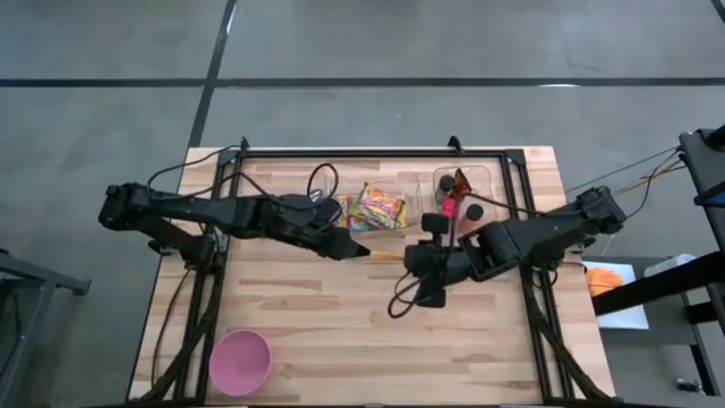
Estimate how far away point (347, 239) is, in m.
0.66
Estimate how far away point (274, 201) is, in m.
0.61
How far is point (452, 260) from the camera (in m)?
0.57
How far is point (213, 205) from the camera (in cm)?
66.2
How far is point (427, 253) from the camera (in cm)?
67.3
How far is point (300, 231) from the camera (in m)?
0.69
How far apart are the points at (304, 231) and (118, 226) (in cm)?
34.6
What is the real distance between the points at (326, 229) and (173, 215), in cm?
28.2
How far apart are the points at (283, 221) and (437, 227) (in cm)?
30.6
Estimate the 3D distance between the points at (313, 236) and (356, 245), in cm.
8.7
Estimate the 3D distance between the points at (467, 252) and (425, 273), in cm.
7.8
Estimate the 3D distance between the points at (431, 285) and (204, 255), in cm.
58.9
